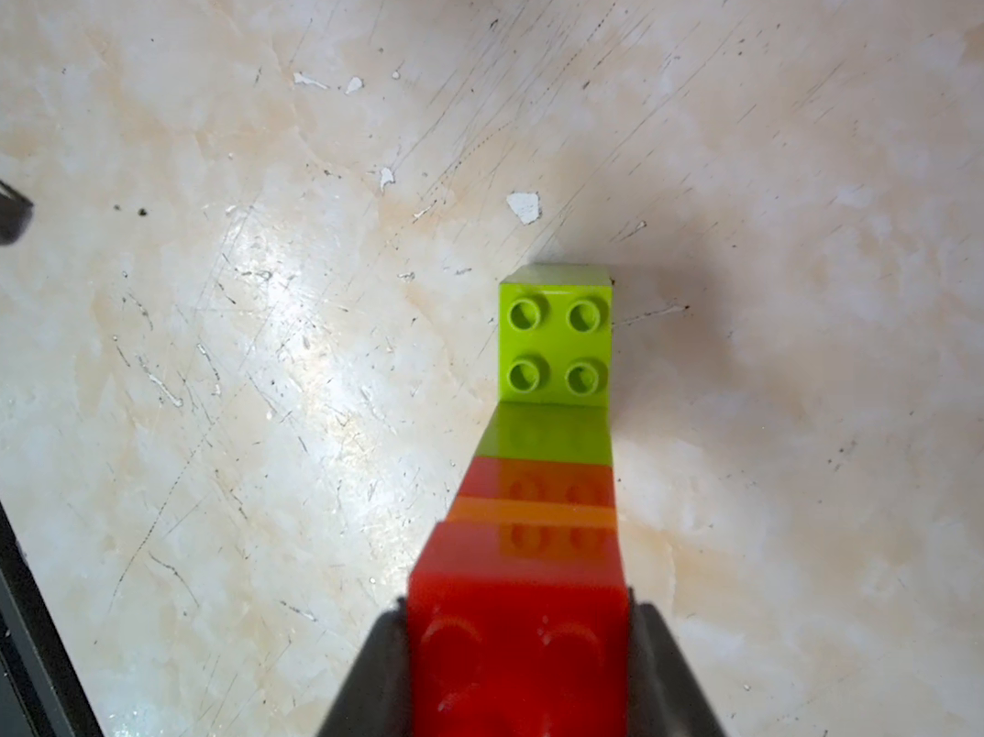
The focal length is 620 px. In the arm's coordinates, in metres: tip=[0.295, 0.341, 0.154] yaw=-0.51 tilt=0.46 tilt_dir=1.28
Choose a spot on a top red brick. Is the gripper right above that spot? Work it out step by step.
Top red brick: pixel (517, 693)
Going straight down, the gripper lands at: (513, 644)
Error right in the image ≈ 0.002 m
Error up in the image ≈ -0.001 m
Image right, in the arm's axes = (cos(yaw), sin(yaw)) = (cos(-0.51), sin(-0.51)) = (0.873, -0.488)
Image up, in the arm's axes = (-sin(yaw), cos(yaw)) = (0.488, 0.873)
Move = error right × image right + error up × image up = 0.002 × (0.873, -0.488) + (-0.001) × (0.488, 0.873) = (0.001, -0.002) m
Goal = tip + move = (0.295, 0.341) + (0.001, -0.002) = (0.296, 0.339) m
Length of the move = √(0.001² + (-0.002)²) = 0.002 m
Lined up (within 0.02 m)? 0.002 < 0.02, so yes
